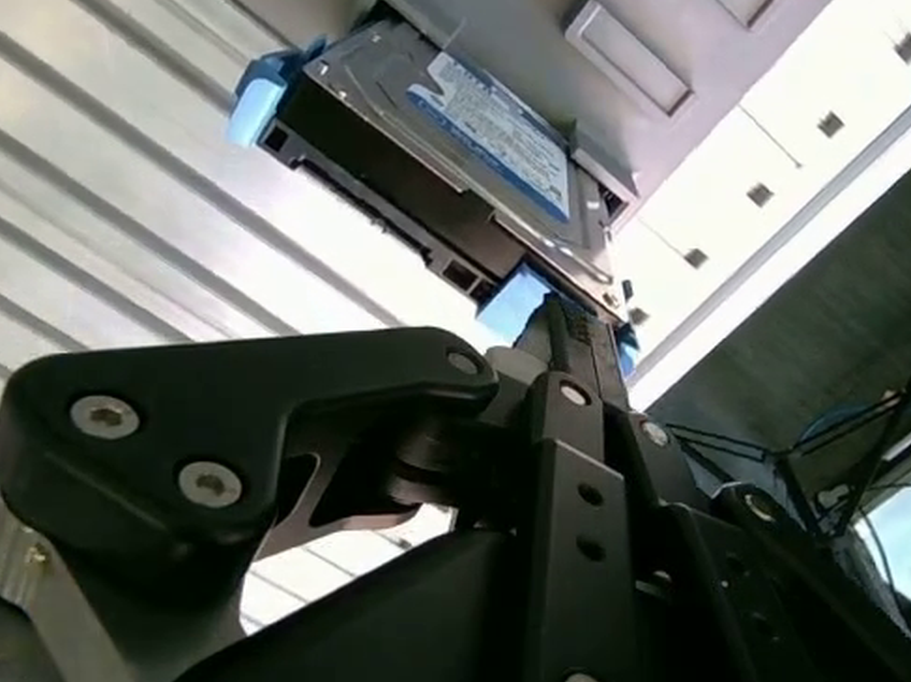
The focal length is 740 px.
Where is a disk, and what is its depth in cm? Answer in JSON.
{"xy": [459, 126], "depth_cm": 21.0}
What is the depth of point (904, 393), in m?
1.15
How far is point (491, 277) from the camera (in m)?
0.19
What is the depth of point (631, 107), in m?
0.30
